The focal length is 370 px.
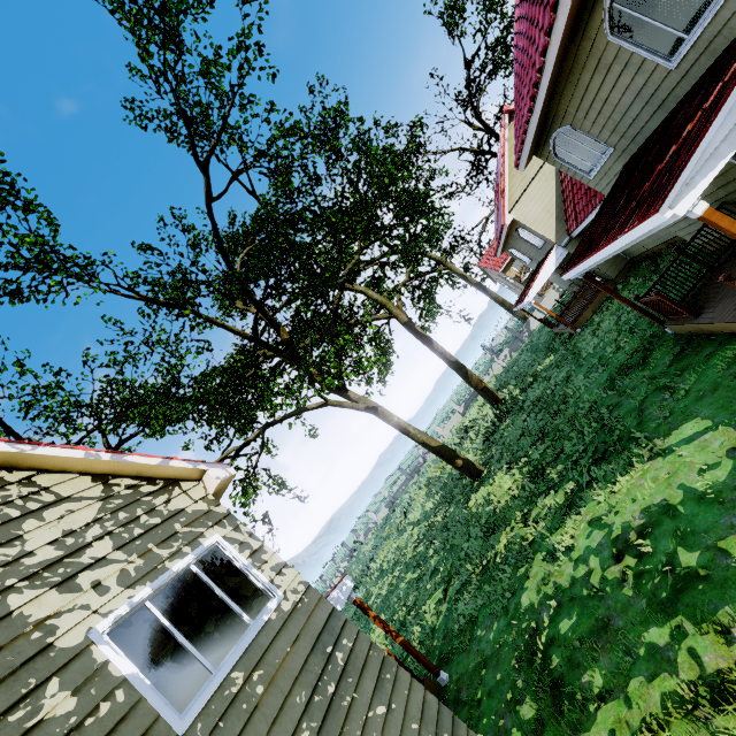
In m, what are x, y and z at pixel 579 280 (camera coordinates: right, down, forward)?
(12.54, -5.23, 21.88)

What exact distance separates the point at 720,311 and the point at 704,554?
5381 mm

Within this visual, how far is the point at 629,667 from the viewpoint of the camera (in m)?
4.79

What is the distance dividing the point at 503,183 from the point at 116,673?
71.6 ft

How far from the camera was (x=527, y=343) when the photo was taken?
32.7 meters

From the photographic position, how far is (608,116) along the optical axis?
8672mm

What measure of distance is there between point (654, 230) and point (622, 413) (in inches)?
215

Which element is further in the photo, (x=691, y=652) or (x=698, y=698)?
(x=691, y=652)

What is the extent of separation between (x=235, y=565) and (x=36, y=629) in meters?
2.30

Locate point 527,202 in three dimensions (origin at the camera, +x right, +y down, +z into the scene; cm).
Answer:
(813, -842, 1878)

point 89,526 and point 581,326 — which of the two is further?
point 581,326

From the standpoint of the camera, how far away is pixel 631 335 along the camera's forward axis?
40.0 ft

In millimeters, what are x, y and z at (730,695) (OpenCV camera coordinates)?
(3532, 3185, 3582)

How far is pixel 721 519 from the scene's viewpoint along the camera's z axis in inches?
197

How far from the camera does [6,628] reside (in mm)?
3508

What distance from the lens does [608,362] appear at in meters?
12.5

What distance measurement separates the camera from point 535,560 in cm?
847

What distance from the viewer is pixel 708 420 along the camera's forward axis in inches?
255

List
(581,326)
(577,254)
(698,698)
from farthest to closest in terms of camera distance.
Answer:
(581,326), (577,254), (698,698)

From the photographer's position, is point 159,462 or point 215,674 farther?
point 159,462

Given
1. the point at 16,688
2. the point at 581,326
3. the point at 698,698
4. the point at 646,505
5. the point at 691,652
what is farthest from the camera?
the point at 581,326

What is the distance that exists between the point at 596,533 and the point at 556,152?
10839mm

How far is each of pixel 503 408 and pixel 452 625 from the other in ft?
45.6
